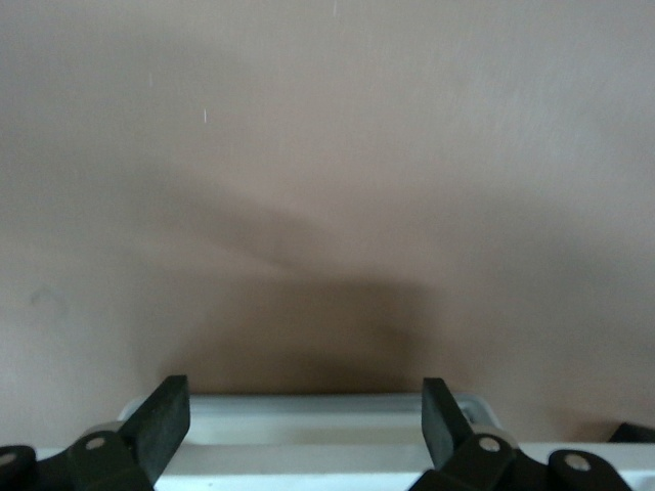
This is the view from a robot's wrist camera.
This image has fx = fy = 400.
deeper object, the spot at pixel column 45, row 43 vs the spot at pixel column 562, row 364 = The spot at pixel column 562, row 364
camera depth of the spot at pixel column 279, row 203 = 25.6 centimetres
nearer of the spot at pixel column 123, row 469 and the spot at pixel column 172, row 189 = The spot at pixel column 123, row 469
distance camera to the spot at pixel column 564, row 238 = 26.9 centimetres
